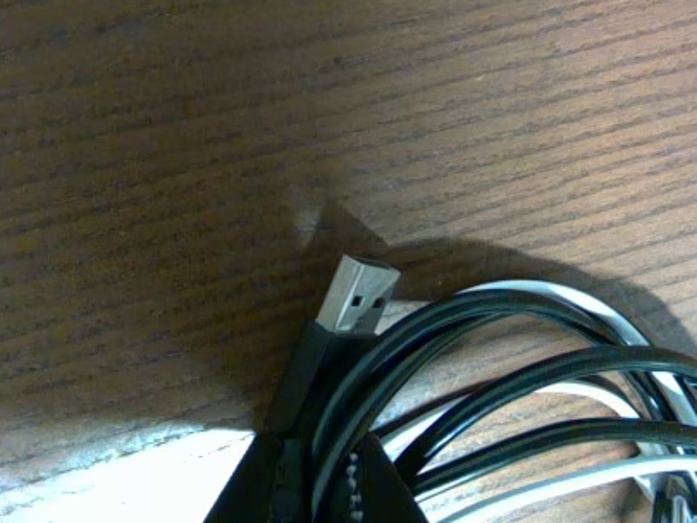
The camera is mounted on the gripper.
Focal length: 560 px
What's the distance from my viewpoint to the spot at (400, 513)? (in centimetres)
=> 6.7 cm.
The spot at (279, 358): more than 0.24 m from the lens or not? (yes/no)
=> No.
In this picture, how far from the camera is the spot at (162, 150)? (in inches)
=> 3.3 in.
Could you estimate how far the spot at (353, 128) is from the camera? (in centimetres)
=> 9.2 cm.
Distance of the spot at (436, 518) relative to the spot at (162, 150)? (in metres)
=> 0.092 m.
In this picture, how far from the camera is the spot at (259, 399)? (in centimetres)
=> 10.0 cm.
